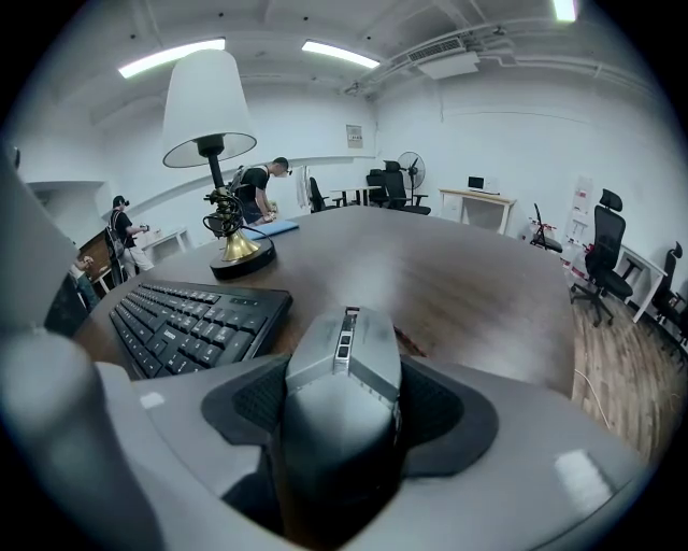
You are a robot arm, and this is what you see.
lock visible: no
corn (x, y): no corn visible
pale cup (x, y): can't see any pale cup
